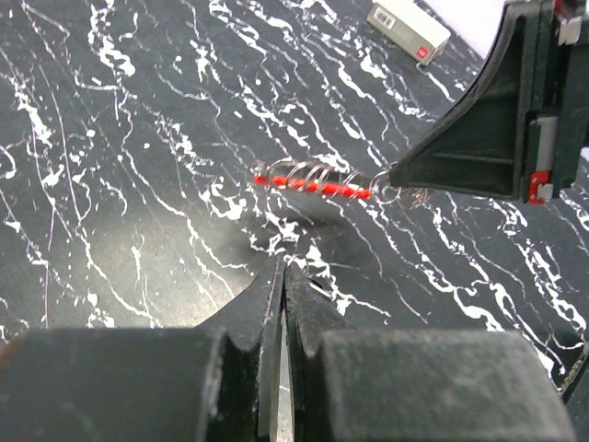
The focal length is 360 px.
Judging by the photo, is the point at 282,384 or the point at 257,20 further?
the point at 257,20

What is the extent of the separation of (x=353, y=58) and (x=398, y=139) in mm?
139

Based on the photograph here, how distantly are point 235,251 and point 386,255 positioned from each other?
15.0cm

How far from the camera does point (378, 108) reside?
455 millimetres

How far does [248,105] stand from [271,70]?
0.069 m

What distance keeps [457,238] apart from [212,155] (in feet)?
0.905

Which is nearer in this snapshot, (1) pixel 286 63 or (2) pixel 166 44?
(2) pixel 166 44

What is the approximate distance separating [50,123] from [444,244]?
39.9 cm

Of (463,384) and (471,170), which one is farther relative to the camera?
(471,170)

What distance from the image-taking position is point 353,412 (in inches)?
1.15

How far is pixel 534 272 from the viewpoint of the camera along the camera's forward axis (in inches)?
15.93

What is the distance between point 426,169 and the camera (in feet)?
0.764

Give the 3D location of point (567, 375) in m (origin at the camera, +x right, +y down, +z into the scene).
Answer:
(0.278, 0.151, 0.354)

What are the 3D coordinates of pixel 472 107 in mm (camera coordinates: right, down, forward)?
(101, -64, 196)

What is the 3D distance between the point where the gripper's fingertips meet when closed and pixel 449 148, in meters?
0.137

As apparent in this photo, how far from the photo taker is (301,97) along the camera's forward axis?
1.389ft

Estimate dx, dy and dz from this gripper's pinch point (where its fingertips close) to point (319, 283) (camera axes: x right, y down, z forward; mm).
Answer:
(30, 34, 172)

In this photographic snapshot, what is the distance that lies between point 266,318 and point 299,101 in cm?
37.1

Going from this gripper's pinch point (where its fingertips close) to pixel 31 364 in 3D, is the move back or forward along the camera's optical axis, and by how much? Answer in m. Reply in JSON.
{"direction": "back", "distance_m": 0.118}

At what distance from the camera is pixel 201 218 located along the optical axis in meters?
0.316

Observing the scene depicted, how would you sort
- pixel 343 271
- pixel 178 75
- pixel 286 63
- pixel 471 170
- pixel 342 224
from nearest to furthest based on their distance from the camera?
pixel 471 170 → pixel 343 271 → pixel 342 224 → pixel 178 75 → pixel 286 63

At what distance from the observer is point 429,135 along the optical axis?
220 mm

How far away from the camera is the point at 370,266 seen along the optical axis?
13.57 inches

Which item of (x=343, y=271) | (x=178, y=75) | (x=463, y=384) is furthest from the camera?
(x=178, y=75)

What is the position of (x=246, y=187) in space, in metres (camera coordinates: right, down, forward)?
(-0.040, -0.034, 0.344)

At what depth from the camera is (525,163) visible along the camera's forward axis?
18.9 centimetres

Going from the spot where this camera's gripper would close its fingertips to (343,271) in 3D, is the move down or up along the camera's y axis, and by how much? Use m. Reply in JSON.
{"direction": "down", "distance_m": 0.025}
